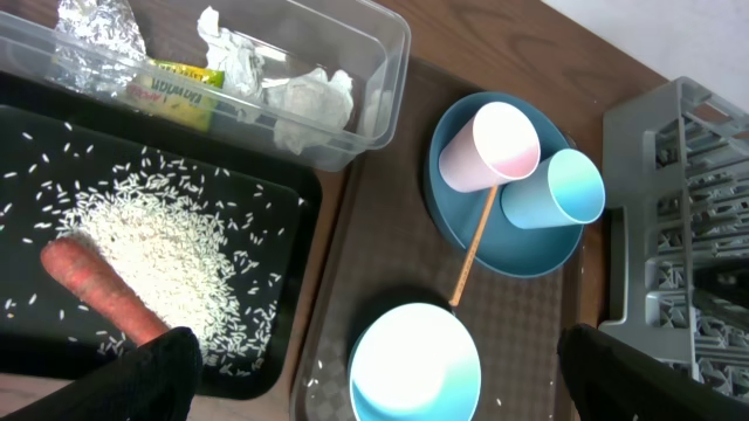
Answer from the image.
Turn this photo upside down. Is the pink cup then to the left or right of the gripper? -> left
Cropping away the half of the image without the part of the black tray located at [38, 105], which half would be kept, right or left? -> left
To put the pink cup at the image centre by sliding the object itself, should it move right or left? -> left
